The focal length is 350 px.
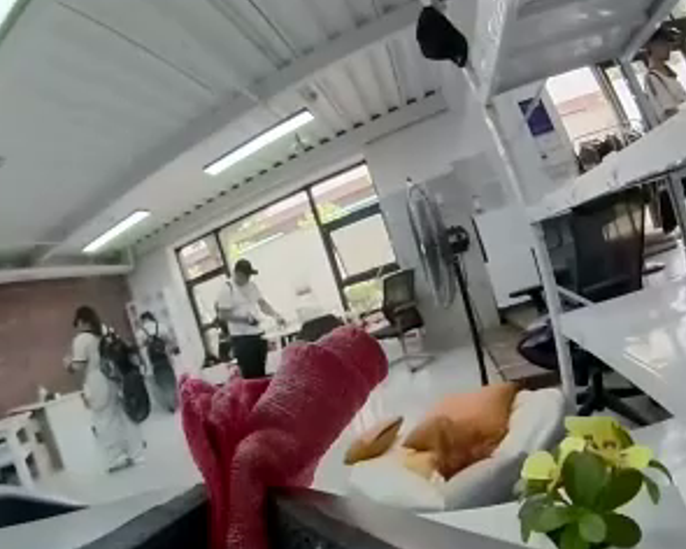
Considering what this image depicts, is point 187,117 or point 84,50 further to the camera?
point 187,117

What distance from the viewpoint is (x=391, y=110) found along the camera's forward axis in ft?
14.588

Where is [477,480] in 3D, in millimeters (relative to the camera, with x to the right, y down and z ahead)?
(416, 570, 933)

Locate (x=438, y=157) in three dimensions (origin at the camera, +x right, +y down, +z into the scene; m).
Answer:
(1.182, -1.417, 4.378)

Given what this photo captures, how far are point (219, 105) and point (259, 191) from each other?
1571mm

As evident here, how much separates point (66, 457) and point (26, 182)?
9.473 feet

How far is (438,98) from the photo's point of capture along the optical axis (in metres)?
4.332

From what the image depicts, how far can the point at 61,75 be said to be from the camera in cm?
175.5

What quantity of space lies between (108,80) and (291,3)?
1420 mm

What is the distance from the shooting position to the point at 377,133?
443.5 centimetres

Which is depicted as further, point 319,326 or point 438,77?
point 438,77

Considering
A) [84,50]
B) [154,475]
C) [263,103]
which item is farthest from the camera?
[263,103]

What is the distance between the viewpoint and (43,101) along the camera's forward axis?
6.015 feet

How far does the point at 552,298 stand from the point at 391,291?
2.732 meters

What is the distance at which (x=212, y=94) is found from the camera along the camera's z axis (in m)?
2.809

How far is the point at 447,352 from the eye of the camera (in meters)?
3.832

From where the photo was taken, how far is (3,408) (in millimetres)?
2778

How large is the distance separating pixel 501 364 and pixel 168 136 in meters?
3.545

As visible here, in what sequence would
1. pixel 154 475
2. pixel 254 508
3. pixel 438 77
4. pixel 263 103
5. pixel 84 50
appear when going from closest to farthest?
pixel 254 508 → pixel 84 50 → pixel 154 475 → pixel 263 103 → pixel 438 77

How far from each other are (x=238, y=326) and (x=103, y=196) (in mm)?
2187

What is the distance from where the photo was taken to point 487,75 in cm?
104.9

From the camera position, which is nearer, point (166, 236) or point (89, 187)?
point (89, 187)

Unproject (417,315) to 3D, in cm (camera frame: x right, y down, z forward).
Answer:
(75.9, 40.2, 366.5)
